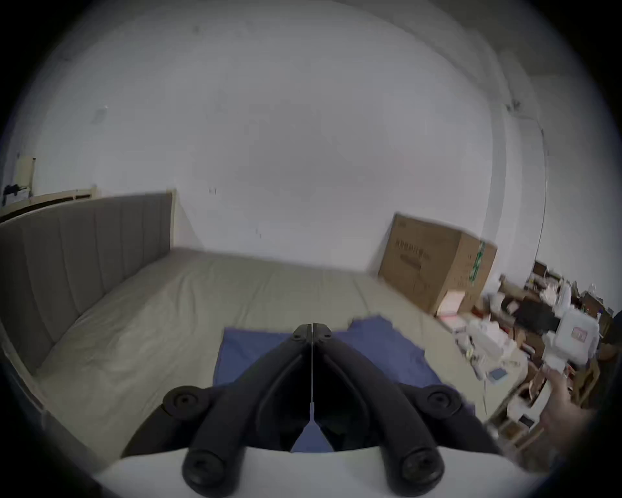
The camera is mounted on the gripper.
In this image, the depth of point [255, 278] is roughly 86 cm.
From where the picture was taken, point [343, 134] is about 103 cm away.
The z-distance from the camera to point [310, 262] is 124 cm.
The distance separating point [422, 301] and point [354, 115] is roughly 125 cm.
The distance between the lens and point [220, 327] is 49 cm.
